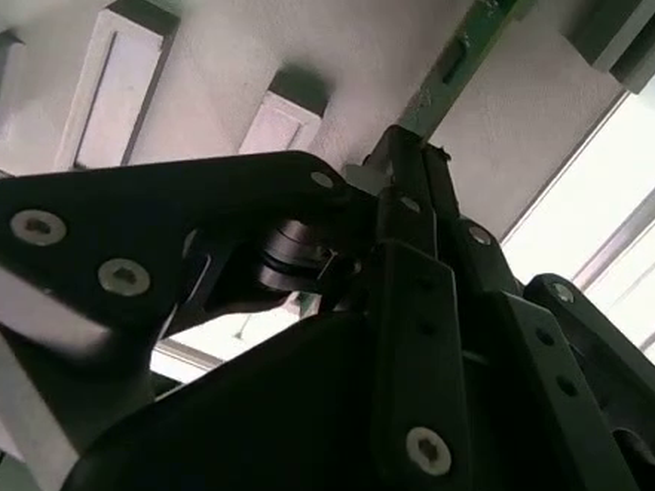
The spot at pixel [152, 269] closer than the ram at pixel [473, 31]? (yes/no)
yes
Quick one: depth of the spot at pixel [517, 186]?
0.186 meters
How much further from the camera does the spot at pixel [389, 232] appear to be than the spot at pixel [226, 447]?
0.044 meters
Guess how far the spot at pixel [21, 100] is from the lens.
0.183 meters
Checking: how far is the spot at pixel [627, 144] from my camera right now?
0.178 meters
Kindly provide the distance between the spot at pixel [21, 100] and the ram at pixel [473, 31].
0.136 meters
